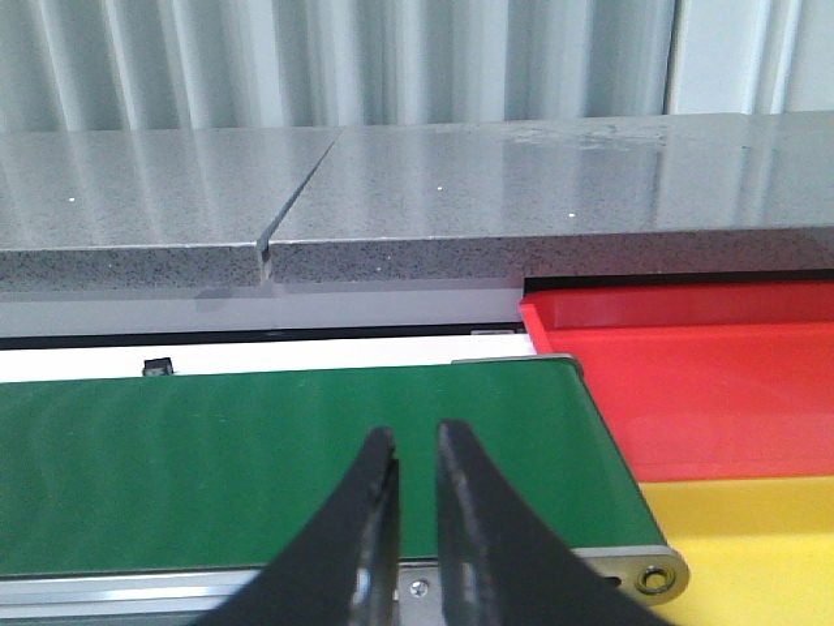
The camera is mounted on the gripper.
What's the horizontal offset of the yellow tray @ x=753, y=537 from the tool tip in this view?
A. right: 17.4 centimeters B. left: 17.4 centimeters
A.

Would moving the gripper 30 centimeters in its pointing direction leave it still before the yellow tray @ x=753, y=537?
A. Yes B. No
B.

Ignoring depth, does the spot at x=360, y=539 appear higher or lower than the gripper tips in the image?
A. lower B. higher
A.

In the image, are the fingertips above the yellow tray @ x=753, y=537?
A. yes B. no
A.

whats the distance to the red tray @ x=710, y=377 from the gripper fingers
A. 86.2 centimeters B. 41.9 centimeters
B.

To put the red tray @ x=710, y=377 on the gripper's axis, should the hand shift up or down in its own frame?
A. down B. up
A.

